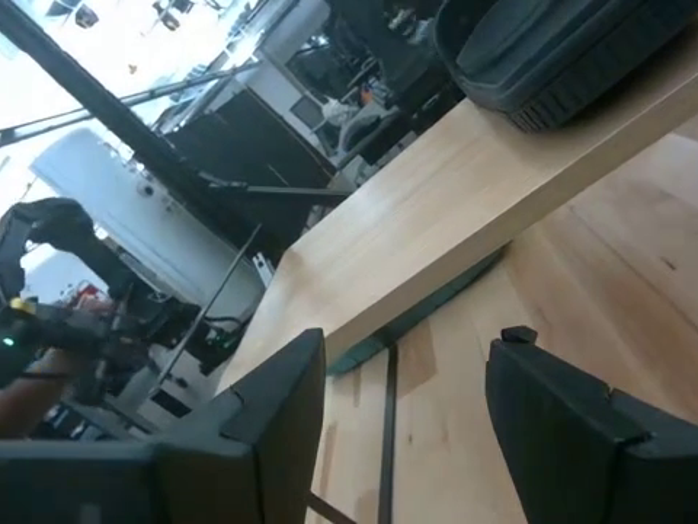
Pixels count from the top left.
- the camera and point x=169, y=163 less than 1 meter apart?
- yes
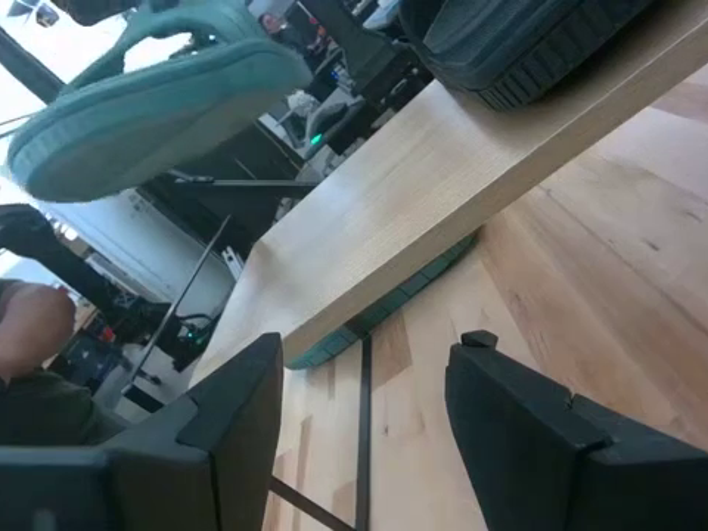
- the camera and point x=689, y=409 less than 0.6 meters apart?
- yes
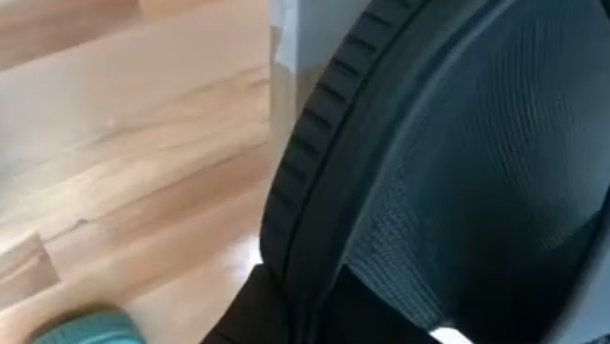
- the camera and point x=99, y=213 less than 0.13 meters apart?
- no
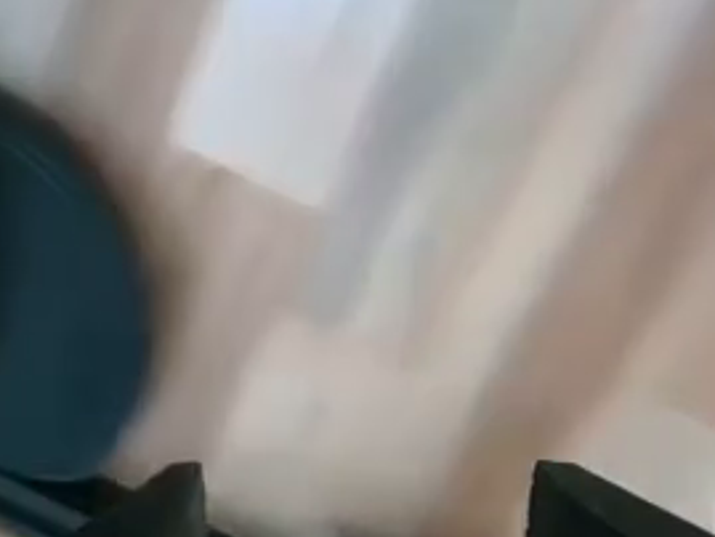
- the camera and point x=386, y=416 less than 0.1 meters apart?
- no
